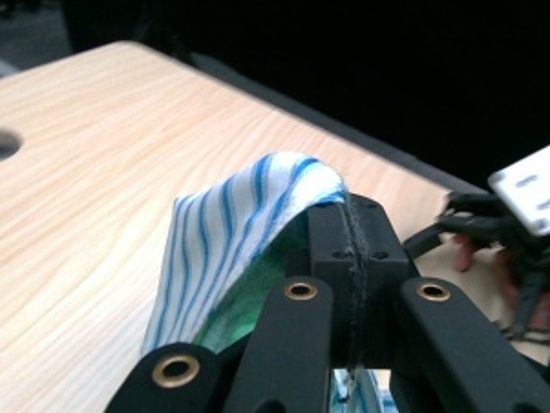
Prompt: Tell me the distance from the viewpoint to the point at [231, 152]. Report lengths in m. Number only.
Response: 0.416

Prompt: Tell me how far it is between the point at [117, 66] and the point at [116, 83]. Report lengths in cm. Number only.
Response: 4.0

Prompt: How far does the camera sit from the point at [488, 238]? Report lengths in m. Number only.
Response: 0.308

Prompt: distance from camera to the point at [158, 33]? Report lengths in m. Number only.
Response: 1.491

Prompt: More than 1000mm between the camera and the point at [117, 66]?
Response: No.

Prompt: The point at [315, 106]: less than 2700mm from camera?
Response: Yes.

